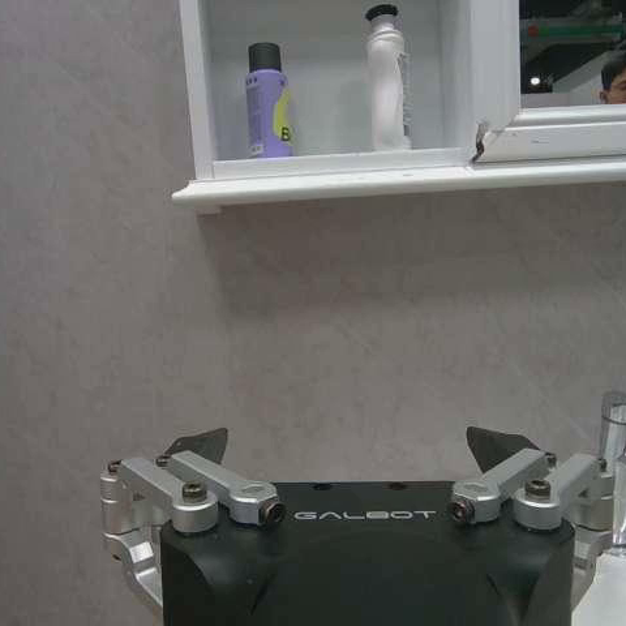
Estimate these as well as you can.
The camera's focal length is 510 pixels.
will need to grip the purple bottle @ [269, 94], how wide is it
In cm, please.
I'd say 4.3 cm.
What's the biggest dimension of the purple bottle @ [269, 94]? In cm, please.
Maybe 11.6 cm.
I want to know how far the chrome tap is from the camera. In cm, please.
I'd say 56.5 cm.
